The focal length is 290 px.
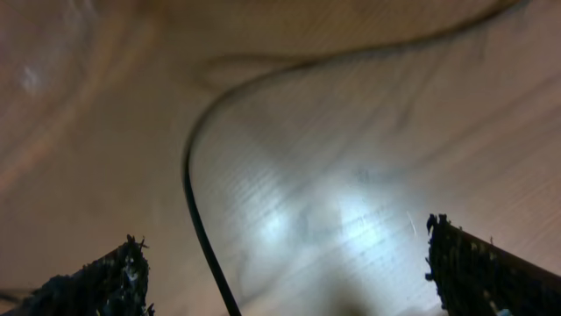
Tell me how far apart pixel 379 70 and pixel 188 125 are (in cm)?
15.6

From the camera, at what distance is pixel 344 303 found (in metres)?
0.286

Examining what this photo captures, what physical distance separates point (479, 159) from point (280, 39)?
0.644 ft

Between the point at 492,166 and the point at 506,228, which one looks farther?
the point at 506,228

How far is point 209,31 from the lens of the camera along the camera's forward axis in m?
0.206

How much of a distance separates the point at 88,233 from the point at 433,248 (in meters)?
0.276

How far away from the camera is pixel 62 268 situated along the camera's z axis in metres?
0.263

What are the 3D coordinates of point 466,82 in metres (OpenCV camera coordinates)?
(0.150, -0.058, 0.223)

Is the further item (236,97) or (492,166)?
(492,166)

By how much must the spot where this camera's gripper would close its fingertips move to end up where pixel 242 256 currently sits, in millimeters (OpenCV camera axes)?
(-33, 58, 170)

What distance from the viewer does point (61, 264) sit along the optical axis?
0.859ft

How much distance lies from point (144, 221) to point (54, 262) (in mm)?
98

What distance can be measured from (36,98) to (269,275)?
24.4 centimetres

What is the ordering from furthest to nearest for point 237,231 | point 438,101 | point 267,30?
1. point 237,231
2. point 438,101
3. point 267,30

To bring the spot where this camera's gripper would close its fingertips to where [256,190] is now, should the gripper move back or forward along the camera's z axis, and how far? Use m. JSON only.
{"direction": "forward", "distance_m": 0.150}

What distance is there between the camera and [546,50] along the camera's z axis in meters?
0.218

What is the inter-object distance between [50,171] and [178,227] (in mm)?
114

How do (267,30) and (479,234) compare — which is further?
(479,234)

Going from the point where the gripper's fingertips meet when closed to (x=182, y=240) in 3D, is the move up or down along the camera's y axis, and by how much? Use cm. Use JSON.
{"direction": "down", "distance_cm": 4.2}

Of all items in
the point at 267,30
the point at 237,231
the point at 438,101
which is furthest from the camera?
the point at 237,231

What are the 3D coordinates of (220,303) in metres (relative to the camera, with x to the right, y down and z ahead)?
(-0.057, 0.145, 0.281)

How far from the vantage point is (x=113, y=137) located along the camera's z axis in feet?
0.745

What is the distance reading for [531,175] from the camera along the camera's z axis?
250 millimetres

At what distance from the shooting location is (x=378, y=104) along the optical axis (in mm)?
226

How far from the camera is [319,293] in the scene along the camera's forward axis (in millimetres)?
281

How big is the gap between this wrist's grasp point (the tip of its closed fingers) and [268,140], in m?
0.146

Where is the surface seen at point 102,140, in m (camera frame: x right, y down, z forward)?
(-0.141, -0.013, 0.228)
